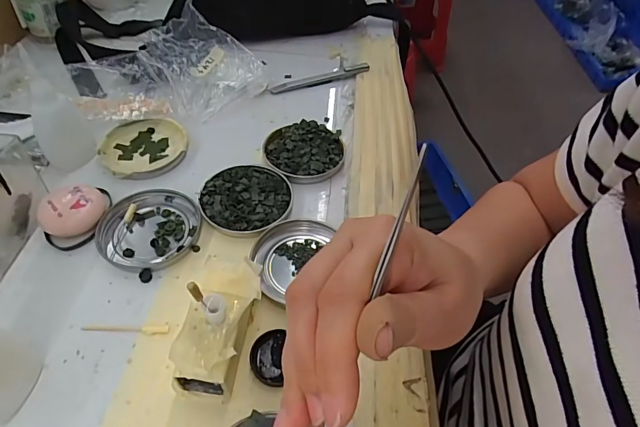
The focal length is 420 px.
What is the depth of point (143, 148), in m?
0.395
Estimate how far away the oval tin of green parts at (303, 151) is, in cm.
40.6
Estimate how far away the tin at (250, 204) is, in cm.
36.1
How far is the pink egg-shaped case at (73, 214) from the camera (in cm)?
33.6
